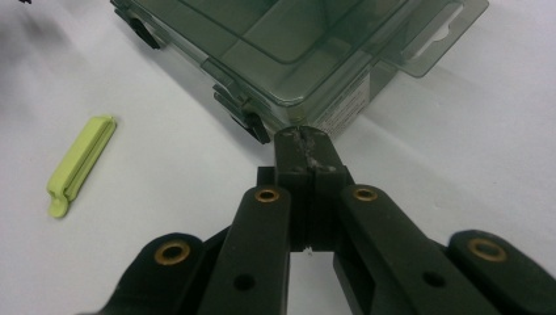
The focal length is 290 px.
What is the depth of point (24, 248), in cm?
16.5
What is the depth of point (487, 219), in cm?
10.9
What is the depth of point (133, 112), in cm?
18.5
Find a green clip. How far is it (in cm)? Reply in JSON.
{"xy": [81, 162], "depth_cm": 16.7}
